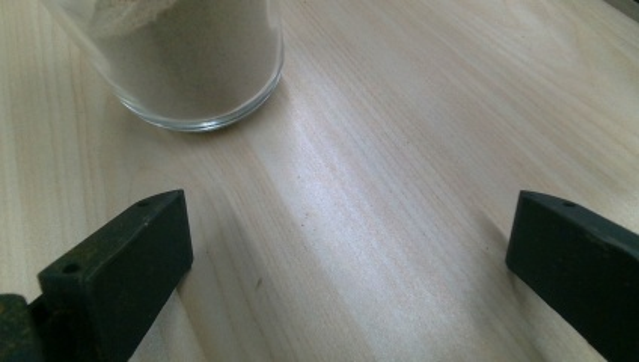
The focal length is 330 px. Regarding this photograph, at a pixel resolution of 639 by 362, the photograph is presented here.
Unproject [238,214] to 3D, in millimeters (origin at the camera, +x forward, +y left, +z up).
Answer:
(138, 34, -14)

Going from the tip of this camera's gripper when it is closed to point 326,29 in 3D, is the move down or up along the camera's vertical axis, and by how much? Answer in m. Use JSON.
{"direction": "up", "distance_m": 0.092}

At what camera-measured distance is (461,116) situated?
15.7 cm

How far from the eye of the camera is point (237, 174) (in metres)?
0.146

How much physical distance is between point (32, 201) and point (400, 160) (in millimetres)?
160

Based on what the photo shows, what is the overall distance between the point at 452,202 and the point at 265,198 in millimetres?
79

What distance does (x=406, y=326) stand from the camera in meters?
0.116

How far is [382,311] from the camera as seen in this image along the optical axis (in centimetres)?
11.8

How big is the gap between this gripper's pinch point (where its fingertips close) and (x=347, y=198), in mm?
28

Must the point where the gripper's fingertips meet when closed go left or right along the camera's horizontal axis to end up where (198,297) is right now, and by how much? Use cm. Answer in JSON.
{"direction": "left", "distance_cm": 4.6}

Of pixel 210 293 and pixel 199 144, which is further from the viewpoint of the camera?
pixel 199 144

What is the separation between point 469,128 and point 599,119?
2.44 inches

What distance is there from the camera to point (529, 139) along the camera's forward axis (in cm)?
15.0

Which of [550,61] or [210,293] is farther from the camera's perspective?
[550,61]

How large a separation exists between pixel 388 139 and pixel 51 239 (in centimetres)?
14.8

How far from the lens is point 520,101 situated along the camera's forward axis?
15.9cm

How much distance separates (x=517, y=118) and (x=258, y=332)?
0.487 feet

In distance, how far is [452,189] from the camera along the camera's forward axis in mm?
139

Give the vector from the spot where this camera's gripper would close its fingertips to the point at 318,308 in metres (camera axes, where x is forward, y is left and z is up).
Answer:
(0.007, 0.009, -0.040)

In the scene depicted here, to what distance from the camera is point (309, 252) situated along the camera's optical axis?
13.0 centimetres

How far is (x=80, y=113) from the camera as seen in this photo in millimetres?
160

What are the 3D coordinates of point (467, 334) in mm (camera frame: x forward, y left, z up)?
(115, -52, -54)

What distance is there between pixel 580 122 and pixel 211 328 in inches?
7.25

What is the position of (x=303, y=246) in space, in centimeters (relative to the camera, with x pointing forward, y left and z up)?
(13.1, 0.6, -2.6)

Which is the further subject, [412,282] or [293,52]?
[293,52]
